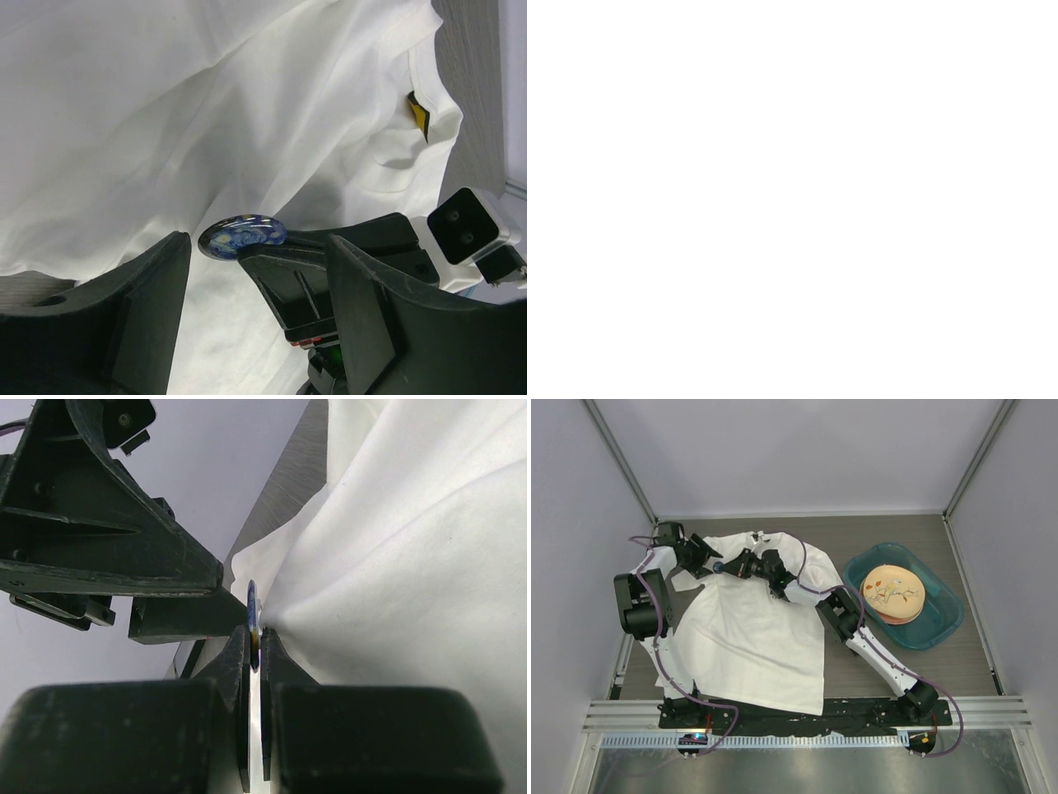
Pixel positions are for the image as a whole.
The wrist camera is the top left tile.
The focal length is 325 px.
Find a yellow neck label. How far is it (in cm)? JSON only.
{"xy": [418, 115], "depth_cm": 29.2}
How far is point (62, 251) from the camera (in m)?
0.135
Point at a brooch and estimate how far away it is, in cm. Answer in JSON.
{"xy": [243, 233], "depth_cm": 15.2}
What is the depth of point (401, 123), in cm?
28.1
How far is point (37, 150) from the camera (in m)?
0.112
